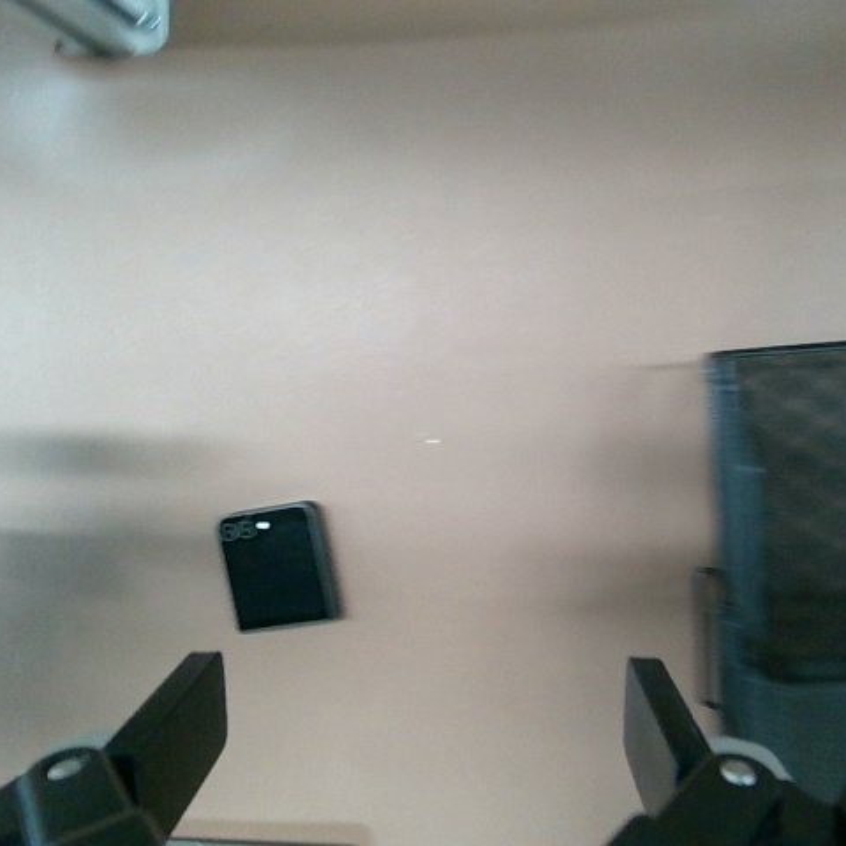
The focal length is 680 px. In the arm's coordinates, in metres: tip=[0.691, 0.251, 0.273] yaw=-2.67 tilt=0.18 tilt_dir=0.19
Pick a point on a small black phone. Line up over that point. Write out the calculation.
Small black phone: pixel (274, 547)
Where the gripper would land: (529, 488)
Gap right in the image ~ -0.178 m
Gap up in the image ~ -0.043 m
Image right, in the arm's axes = (cos(yaw), sin(yaw)) = (cos(-2.67), sin(-2.67)) = (-0.891, -0.454)
Image up, in the arm's axes = (-sin(yaw), cos(yaw)) = (0.454, -0.891)
Move = gap right * image right + gap up * image up = -0.178 * (-0.891, -0.454) + (-0.043) * (0.454, -0.891) = (0.139, 0.119) m
Goal = tip + move = (0.691, 0.251) + (0.139, 0.119) = (0.830, 0.370) m
Distance to move = sqrt(0.139**2 + 0.119**2) = 0.183 m
Already lined up (within 0.02 m)? 0.183 >= 0.02, so no
